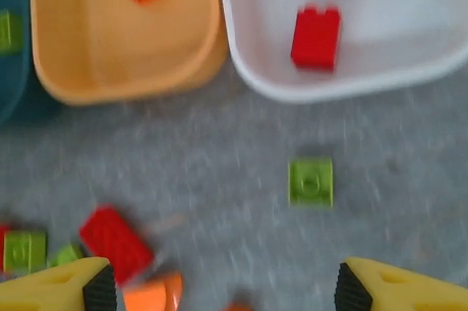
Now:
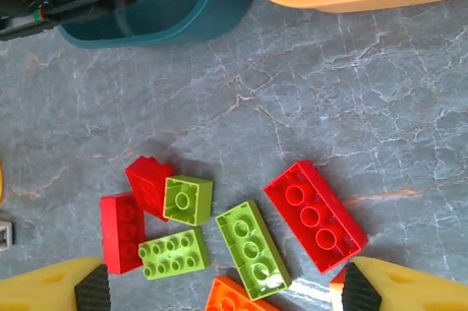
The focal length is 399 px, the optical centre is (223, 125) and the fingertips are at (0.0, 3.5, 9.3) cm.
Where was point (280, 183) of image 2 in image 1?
[91, 226]
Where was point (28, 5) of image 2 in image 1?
out of view
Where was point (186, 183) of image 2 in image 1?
[22, 239]
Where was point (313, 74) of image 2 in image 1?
[111, 144]
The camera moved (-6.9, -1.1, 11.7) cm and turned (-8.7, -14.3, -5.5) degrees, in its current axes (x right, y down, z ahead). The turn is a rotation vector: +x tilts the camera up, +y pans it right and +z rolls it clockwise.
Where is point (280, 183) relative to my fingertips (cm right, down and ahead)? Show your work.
Match in image 1: (91, 226)
Lens distortion: small
With the camera's turn undone = (91, 226) rotated by (8.7, 14.3, 5.5) degrees = (191, 152)
Shift in x = 191 - 280 = -89 px
Pixels from centre = 191 - 223 = -32 px
Depth = (focal length × move right - pixels from centre × move ahead) / shift = (399 × (-6.9) - (-32) × 11.7) / (-89) = (-2753.1 - (-374.4)) / (-89) = -2378.7 / (-89) = 26.7 cm
Right of the camera = (x - centre x) × depth / focal length = (280 - 223) × 26.7 / 399 = 3.8 cm
Down from the camera = (y - centre y) × depth / focal length = (183 - 125) × 26.7 / 399 = 3.9 cm
From the fingertips = (right, down, depth) - fingertips = (3.8, 3.9, 26.7) - (0.0, 3.5, 9.3) = (3.8, 0.4, 17.4) cm
Between the fingers? no
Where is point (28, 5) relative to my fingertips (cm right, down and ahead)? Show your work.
Match in image 1: out of view, so can't triangulate
Estimated depth ≈ 19.6 cm
Right of the camera ≈ -9.7 cm
Down from the camera ≈ -6.0 cm
From the fingertips = (right, down, depth) - fingertips = (-9.7, -6.0, 19.6) - (0.0, 3.5, 9.3) = (-9.7, -9.5, 10.3) cm
Between the fingers? no
